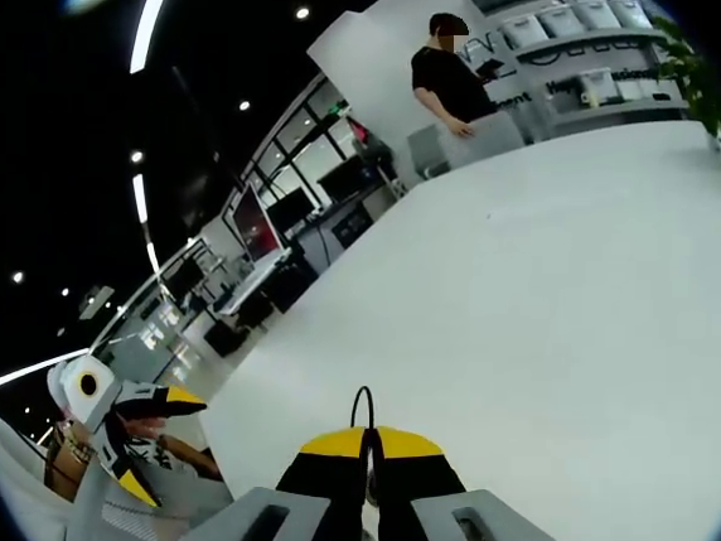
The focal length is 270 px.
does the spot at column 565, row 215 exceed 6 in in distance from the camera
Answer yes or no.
yes
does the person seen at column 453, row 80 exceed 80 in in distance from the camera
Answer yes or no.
no
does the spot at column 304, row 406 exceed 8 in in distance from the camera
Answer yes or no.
yes
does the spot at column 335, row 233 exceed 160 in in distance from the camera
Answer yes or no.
no
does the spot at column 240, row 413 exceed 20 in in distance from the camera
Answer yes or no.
no
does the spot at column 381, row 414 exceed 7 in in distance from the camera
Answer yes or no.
yes
